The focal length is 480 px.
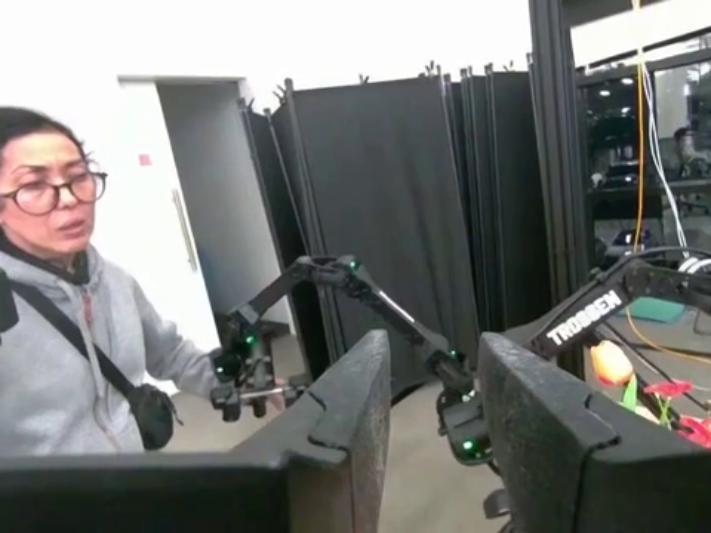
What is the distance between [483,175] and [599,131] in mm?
1691

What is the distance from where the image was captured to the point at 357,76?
122.58 inches

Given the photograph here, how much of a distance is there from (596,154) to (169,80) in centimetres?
356.1

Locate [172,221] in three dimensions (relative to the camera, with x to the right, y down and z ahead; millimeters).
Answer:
(-1354, -338, 3705)

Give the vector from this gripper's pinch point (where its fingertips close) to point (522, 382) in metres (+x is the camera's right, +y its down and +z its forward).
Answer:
(0.007, 0.000, -0.032)

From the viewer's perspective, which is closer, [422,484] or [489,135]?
[422,484]

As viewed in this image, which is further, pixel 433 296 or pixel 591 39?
pixel 591 39

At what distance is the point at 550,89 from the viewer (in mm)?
676

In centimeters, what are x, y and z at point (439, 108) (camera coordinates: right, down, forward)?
(52.7, -98.3, 295.6)

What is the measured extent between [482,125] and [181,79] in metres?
2.213

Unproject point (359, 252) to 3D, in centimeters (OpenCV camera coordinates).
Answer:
(3.0, -8.0, 275.8)

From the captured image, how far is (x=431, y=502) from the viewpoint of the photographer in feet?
6.643

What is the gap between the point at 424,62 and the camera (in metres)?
3.227

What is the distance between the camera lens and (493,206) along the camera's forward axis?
3161mm

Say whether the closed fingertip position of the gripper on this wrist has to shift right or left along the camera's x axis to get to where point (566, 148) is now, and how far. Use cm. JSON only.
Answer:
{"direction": "right", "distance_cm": 29.3}

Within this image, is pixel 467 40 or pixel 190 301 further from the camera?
pixel 190 301

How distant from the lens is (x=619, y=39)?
3.733 m

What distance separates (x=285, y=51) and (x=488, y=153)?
1.588m

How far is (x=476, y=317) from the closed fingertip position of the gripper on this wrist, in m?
3.117

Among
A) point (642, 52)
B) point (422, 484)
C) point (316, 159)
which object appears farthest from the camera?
point (642, 52)

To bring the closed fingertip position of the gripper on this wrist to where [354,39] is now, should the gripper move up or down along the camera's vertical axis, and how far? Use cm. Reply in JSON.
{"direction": "up", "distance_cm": 154.4}

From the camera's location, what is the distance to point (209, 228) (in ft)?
13.222

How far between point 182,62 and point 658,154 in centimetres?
372.3

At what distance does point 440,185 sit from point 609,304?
247.4 cm

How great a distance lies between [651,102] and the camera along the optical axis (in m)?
3.624

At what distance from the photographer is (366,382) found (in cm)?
7.8

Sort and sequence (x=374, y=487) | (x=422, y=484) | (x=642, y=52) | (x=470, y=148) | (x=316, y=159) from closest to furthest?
(x=374, y=487)
(x=422, y=484)
(x=316, y=159)
(x=470, y=148)
(x=642, y=52)
